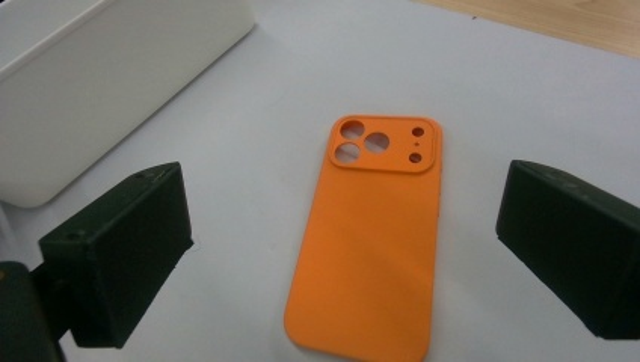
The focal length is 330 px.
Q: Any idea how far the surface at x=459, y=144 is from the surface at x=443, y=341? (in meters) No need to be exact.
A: 0.12 meters
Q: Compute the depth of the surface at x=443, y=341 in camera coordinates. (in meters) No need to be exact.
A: 0.16 meters
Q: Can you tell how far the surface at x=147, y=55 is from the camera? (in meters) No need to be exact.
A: 0.26 meters
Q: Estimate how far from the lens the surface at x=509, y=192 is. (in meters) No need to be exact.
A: 0.09 meters
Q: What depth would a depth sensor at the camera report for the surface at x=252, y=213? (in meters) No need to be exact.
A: 0.22 meters
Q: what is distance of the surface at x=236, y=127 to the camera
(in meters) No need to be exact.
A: 0.27 meters
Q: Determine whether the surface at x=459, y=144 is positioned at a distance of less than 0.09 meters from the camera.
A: no
